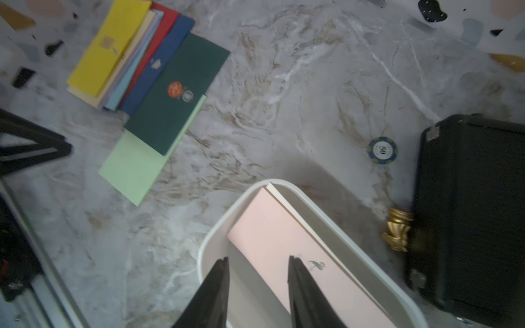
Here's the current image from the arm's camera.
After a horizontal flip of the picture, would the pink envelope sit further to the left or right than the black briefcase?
right
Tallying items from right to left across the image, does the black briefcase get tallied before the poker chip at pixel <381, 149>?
yes
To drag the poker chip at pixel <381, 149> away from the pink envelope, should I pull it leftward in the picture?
no
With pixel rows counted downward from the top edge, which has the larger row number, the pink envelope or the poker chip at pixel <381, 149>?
the pink envelope
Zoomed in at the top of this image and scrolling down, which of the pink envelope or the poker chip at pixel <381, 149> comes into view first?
the poker chip
